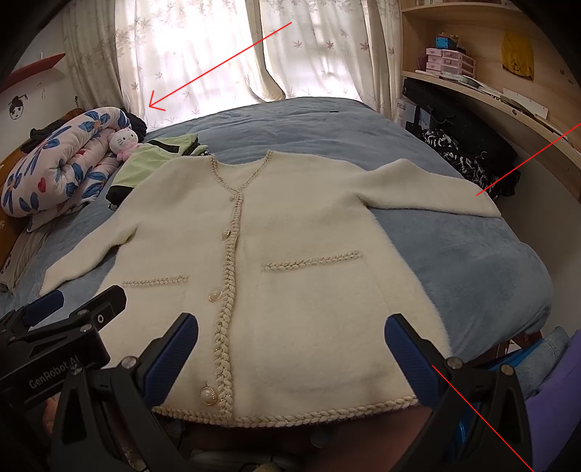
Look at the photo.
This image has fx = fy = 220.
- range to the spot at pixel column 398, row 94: 108.3 centimetres
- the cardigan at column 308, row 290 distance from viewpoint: 28.1 centimetres
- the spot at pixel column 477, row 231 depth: 33.2 centimetres
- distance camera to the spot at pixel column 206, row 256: 34.3 centimetres
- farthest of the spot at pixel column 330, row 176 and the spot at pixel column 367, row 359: The spot at pixel column 330, row 176
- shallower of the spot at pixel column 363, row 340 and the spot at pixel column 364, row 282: The spot at pixel column 363, row 340
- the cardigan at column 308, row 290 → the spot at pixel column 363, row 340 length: 9.4 centimetres
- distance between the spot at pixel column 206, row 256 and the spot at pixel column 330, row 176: 32.9 centimetres
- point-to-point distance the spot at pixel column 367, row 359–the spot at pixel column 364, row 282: 10.5 centimetres
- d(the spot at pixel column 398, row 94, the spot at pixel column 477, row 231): 130.2 centimetres
